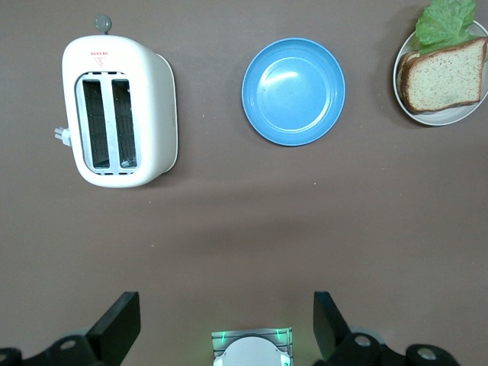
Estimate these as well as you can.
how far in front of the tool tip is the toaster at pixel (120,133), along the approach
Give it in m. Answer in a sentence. The toaster at pixel (120,133) lies ahead of the gripper tips, along the gripper axis, by 0.308 m.
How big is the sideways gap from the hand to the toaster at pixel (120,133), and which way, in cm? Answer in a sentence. Centering the tool tip on the toaster at pixel (120,133) calls for a sideways translation of 18.8 cm left.
